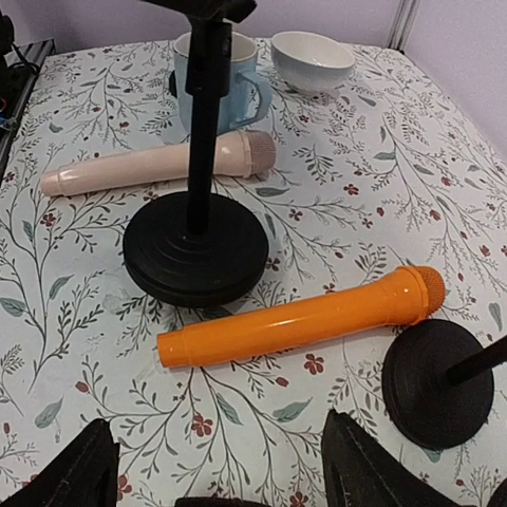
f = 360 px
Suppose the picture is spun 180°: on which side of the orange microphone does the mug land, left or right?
Right.

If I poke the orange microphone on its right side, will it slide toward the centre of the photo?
Yes.

